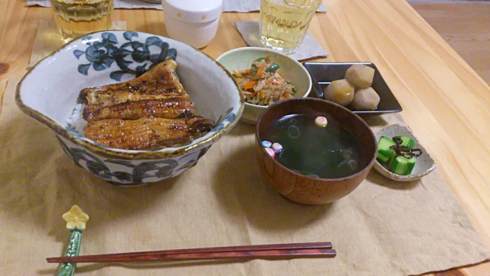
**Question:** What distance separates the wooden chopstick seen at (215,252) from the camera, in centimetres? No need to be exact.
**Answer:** 43

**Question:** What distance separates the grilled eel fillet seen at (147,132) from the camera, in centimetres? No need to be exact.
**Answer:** 47

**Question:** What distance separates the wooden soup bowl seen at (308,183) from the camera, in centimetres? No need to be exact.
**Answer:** 44

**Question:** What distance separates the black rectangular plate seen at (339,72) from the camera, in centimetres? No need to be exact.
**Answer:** 63

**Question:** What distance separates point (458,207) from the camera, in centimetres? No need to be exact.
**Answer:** 51

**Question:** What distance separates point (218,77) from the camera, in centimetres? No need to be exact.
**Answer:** 49

